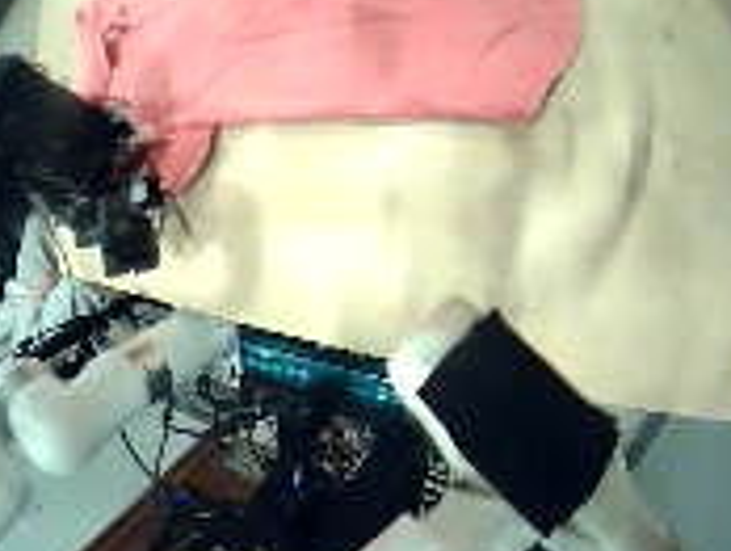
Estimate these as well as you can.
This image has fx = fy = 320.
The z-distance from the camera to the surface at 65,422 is 8.1 inches.
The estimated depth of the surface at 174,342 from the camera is 14.5 inches.
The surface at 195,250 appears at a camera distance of 14.6 inches.
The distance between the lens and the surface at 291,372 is 17.7 inches.
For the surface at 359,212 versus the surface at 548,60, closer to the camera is the surface at 548,60.
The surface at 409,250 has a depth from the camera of 11.6 inches.
